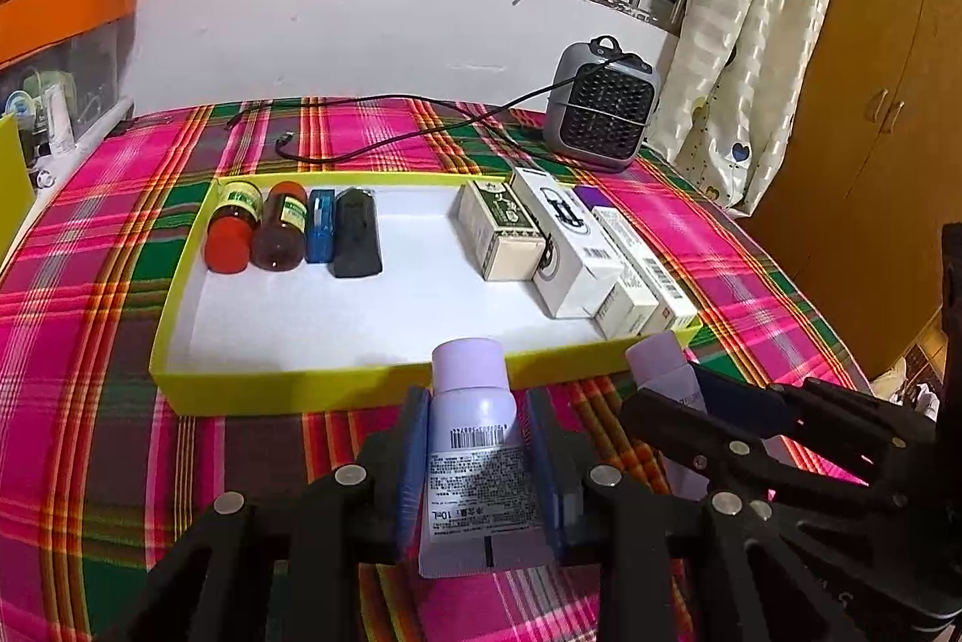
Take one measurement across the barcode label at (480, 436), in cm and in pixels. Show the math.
True span ≈ 1.5 cm
Opposite edges: (449, 439), (503, 435)
Span in pixels = √((503 − 449)² + (439 − 435)²) = 54 px
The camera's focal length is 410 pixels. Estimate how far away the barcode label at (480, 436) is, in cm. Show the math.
Depth = focal length × true span ÷ span in pixels = 410 × 1.5 ÷ 54 = 11.4 cm
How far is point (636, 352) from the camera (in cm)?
14.9
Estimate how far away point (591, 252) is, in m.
0.215
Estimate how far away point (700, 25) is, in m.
0.633
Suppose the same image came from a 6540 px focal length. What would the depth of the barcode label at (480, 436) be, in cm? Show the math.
Depth = focal length × true span ÷ span in pixels = 6540 × 1.5 ÷ 54 = 181.7 cm
